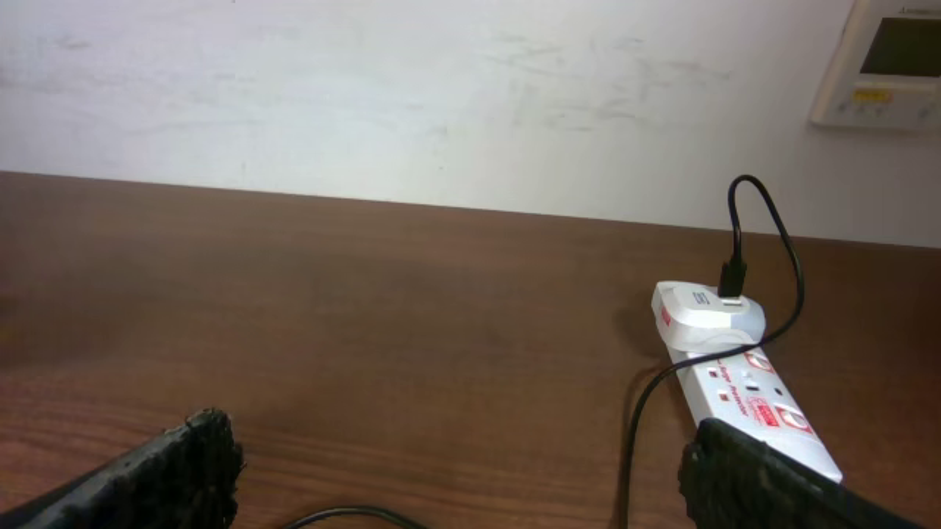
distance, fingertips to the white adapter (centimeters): 28.6
